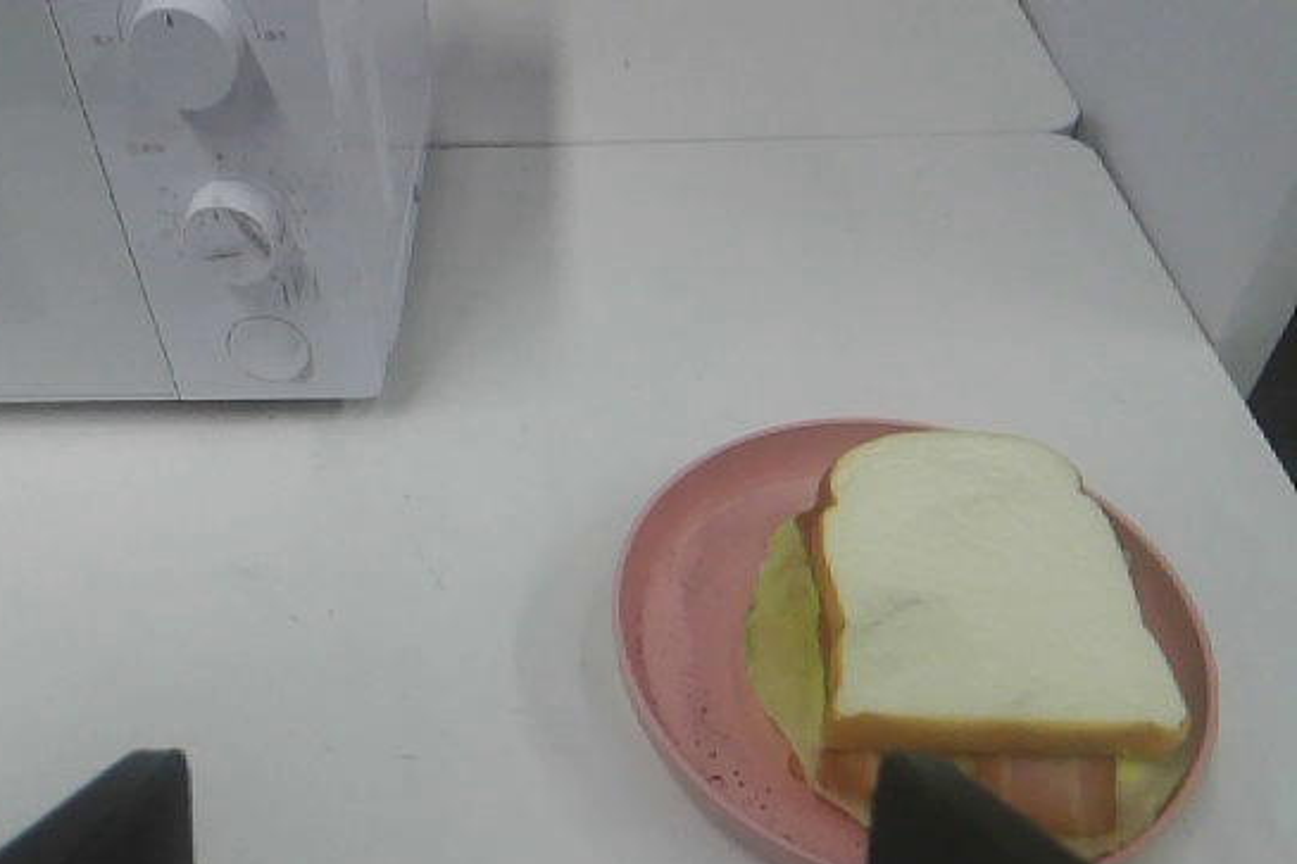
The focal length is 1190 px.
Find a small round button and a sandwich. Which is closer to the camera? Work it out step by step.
Small round button: at (267, 346), depth ~ 51.8 cm
Sandwich: at (945, 608), depth ~ 40.0 cm
Comparison: 40.0 < 51.8
Closer to the camera: sandwich
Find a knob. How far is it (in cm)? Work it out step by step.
Location: (184, 41)
Edges: (129, 54), (241, 54)
Size in pixels = 241 - 129 = 112 px
True size ~ 3.7 cm
Depth = focal length * true size / size in pixels = 1190 * 3.7 / 112 = 39.3 cm
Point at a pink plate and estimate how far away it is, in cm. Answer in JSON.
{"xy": [696, 548], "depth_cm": 47.7}
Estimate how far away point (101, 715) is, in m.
0.448
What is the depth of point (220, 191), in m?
0.454
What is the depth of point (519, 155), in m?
0.704
